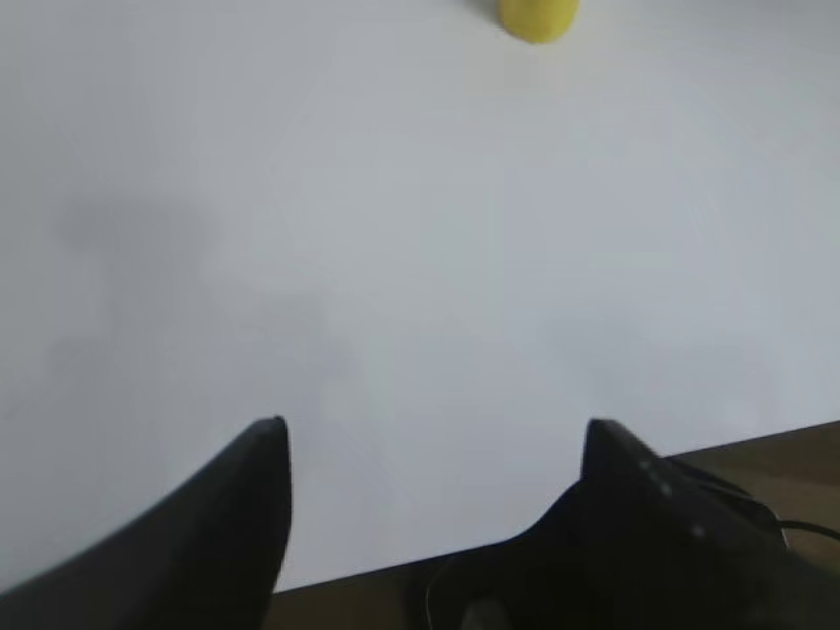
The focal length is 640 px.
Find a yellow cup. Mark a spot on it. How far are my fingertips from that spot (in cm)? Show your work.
Where the fingertips would meet: pixel (434, 483), depth: about 12.0 cm
Yellow cup: pixel (534, 20), depth: about 37.4 cm
Forward = object depth - fingertip depth = 37.4 - 12.0 = 25.4 cm
Right of the fingertips: about 6.3 cm
Down from the fingertips: about -19.2 cm
Total distance = sqrt(forward^2 + right^2 + down^2) = sqrt(25.4^2 + 6.3^2 + (-19.2)^2) = 32.5 cm
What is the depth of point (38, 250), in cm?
35.5
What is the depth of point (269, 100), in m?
0.382
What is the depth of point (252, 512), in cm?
9.8
